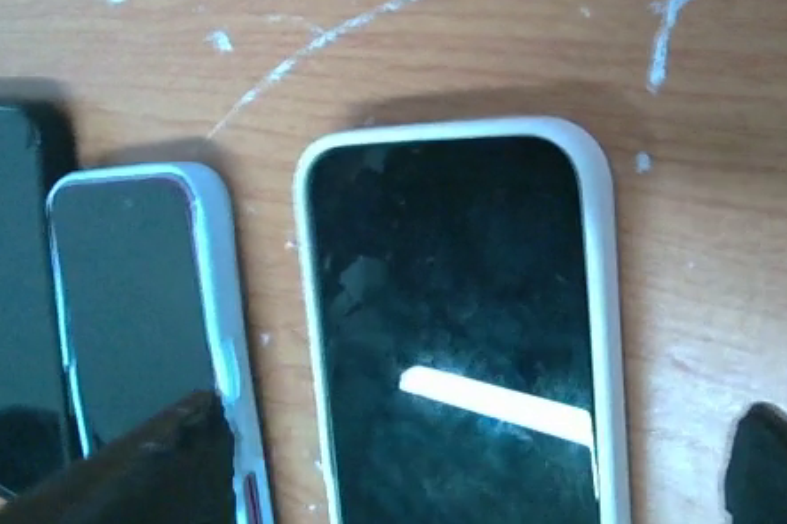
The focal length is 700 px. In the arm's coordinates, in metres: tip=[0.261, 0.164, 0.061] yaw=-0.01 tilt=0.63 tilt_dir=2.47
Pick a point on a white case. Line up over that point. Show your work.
White case: at (596, 185)
Where the gripper would land: (598, 335)
Error right in the image: about -0.001 m
Error up in the image: about 0.029 m
Image right, in the arm's axes = (cos(yaw), sin(yaw)) = (cos(-0.01), sin(-0.01)) = (1.000, -0.010)
Image up, in the arm's axes = (-sin(yaw), cos(yaw)) = (0.010, 1.000)
Move = error right * image right + error up * image up = -0.001 * (1.000, -0.010) + 0.029 * (0.010, 1.000) = (-0.001, 0.029) m
Target = tip + move = (0.261, 0.164) + (-0.001, 0.029) = (0.260, 0.193) m
Length of the move = sqrt((-0.001)^2 + 0.029^2) = 0.029 m
Lined up already (within 0.02 m)? 0.029 >= 0.02, so no
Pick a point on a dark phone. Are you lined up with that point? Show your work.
Dark phone: at (0, 153)
Where the gripper would land: (598, 335)
Error right in the image: about -0.210 m
Error up in the image: about 0.030 m
Image right, in the arm's axes = (cos(yaw), sin(yaw)) = (cos(-0.01), sin(-0.01)) = (1.000, -0.010)
Image up, in the arm's axes = (-sin(yaw), cos(yaw)) = (0.010, 1.000)
Move = error right * image right + error up * image up = -0.210 * (1.000, -0.010) + 0.030 * (0.010, 1.000) = (-0.210, 0.032) m
Target = tip + move = (0.261, 0.164) + (-0.210, 0.032) = (0.051, 0.196) m
Length of the move = sqrt((-0.210)^2 + 0.032^2) = 0.212 m
Lined up (within 0.02 m)? 0.212 >= 0.02, so no
